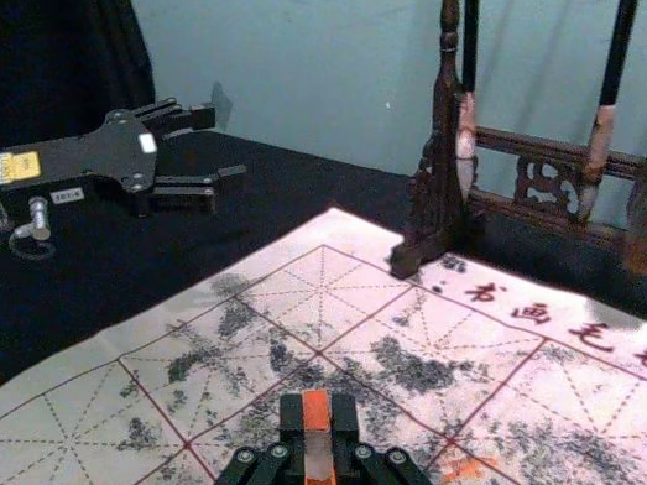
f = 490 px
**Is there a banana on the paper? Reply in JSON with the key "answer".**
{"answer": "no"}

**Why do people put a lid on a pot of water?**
To make it boil faster.

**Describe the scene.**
A white sheet with a red grid, dashed guide lines and dark smudges lies on a black-covered surface, with a gripper at the bottom edge. Brushes hang from a dark carved stand on the right, and another black robot gripper reaches in from the left. A plain pale blue-green wall is behind them.

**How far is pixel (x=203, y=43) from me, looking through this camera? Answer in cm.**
72.1 centimetres.

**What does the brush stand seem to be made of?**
It seems to be made of dark carved wood.

